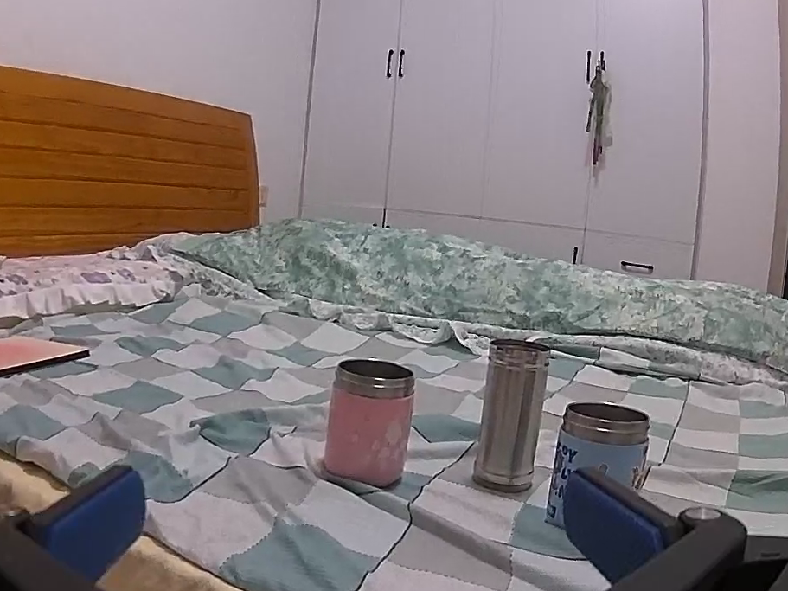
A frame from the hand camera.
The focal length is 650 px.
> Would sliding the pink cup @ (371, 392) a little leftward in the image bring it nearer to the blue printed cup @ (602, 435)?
no
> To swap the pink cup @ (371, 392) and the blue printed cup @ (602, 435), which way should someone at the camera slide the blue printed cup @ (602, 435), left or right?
left
